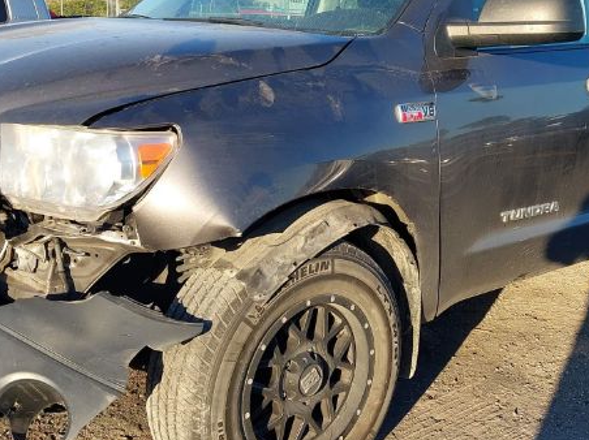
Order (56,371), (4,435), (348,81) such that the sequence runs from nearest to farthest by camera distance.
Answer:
1. (56,371)
2. (348,81)
3. (4,435)

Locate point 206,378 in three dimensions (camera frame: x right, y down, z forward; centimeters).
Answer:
(-24, 44, 239)

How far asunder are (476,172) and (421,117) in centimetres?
34

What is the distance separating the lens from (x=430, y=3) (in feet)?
9.57

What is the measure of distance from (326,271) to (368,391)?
0.52m

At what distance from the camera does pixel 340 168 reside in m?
2.54

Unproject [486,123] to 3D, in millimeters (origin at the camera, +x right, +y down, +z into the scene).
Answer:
(688, -347, 2971)

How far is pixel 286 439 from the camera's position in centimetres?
272

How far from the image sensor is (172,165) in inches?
87.7

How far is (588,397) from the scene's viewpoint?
350 centimetres

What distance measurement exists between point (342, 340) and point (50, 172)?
42.7 inches

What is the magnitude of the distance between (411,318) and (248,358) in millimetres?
726

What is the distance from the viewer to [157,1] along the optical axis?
12.5 ft

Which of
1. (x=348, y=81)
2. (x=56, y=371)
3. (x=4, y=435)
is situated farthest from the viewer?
(x=4, y=435)

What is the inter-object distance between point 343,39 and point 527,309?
7.70ft

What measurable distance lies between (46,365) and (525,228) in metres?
1.89

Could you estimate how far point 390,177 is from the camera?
2695 mm

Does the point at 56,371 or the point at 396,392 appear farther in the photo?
the point at 396,392

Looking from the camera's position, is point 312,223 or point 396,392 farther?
point 396,392

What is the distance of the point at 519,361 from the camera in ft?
12.7

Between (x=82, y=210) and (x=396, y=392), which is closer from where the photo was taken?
(x=82, y=210)

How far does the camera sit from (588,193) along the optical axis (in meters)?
3.48

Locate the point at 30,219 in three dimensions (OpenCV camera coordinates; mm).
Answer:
(-738, -4, 2409)
